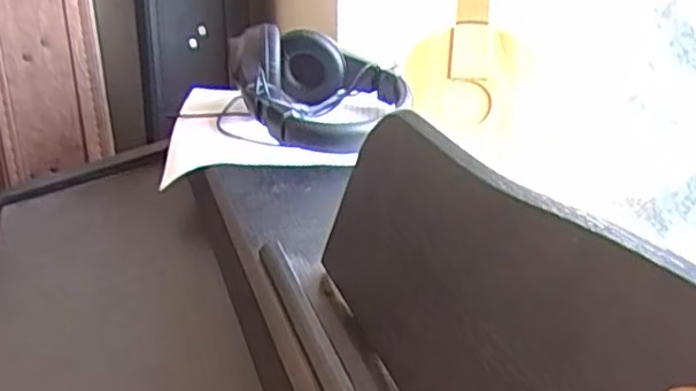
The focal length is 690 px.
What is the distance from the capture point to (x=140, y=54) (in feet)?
4.16

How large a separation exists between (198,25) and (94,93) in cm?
19.2

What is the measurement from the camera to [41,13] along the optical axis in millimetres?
1075

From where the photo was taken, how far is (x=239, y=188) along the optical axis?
1.985ft

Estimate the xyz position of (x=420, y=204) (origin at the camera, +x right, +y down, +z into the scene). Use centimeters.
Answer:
(4.0, 0.5, 38.2)

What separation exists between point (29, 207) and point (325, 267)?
424 mm

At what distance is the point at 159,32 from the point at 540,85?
66.3cm

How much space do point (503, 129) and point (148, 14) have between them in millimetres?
621

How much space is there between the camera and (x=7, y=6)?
1.08 meters

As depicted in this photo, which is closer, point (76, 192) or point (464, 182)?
point (464, 182)

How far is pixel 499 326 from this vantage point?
0.987 feet

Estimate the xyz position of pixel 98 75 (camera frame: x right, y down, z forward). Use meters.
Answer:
(-0.388, -0.187, 1.072)

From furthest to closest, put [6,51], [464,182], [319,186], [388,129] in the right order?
[6,51]
[319,186]
[388,129]
[464,182]

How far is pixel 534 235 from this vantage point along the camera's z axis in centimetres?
28.9

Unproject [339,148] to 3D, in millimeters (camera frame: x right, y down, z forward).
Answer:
(-8, -43, 633)

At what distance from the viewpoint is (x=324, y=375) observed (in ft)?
1.21

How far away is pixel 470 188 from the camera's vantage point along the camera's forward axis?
1.106 ft

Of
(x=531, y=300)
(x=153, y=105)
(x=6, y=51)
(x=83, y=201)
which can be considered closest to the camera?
(x=531, y=300)

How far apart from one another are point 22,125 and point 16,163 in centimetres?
7.2

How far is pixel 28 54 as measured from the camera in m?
1.03

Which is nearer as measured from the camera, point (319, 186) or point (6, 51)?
point (319, 186)

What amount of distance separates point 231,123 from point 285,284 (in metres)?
0.29

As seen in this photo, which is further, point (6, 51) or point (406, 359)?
point (6, 51)
